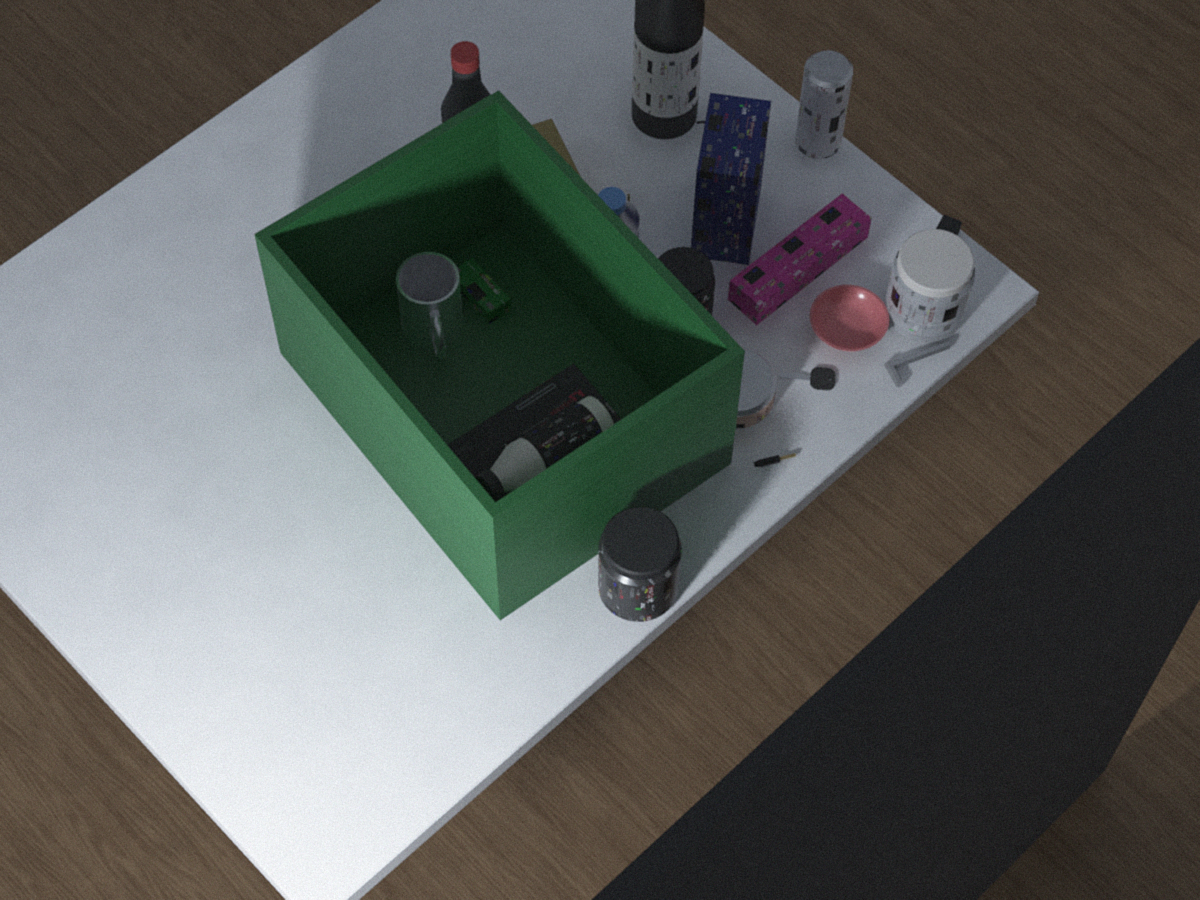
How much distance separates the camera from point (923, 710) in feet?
5.901

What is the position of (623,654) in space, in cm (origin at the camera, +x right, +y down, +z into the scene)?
(2.3, 20.4, 220.7)

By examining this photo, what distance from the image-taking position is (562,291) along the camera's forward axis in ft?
7.933

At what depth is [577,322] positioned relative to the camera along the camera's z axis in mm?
2398

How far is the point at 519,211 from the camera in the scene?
2.392 meters

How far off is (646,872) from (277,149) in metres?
1.257

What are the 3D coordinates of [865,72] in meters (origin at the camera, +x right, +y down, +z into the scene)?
(0.442, -0.628, 3.681)

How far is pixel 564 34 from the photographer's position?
2602 millimetres

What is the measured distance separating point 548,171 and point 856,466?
3.857 feet

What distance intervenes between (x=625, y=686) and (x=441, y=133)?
111.0cm

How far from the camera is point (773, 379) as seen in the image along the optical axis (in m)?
2.327

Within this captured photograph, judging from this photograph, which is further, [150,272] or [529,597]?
[150,272]

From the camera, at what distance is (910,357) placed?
7.785ft

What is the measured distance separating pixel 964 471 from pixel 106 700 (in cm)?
153.3

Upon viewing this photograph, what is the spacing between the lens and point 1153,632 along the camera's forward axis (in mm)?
2492

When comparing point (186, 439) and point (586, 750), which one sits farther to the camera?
point (586, 750)
